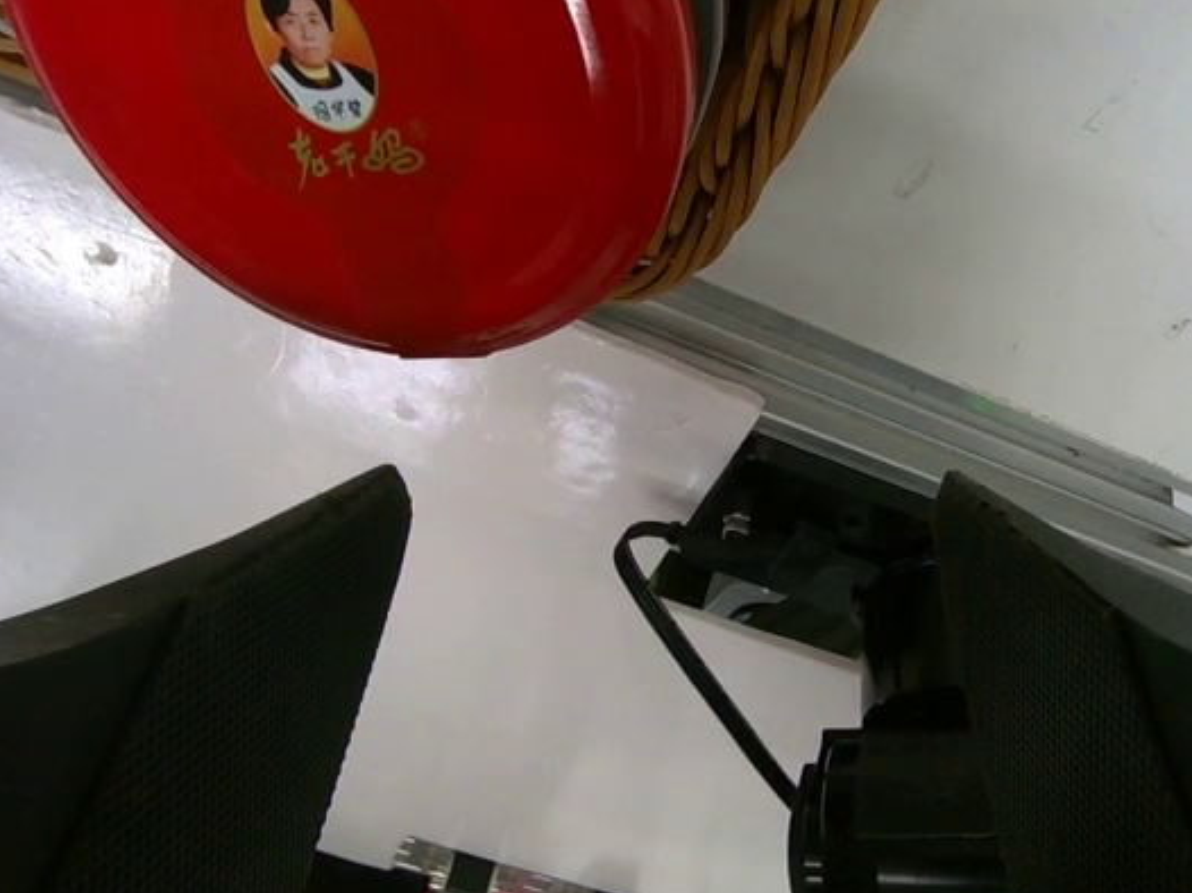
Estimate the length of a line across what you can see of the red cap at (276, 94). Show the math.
Real size ~ 6.3 cm
Endpoints: (50, 94), (692, 94)
Apparent size = 692 - 50 = 642 px
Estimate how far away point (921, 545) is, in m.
0.321
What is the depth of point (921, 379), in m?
0.286
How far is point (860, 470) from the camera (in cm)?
31.2
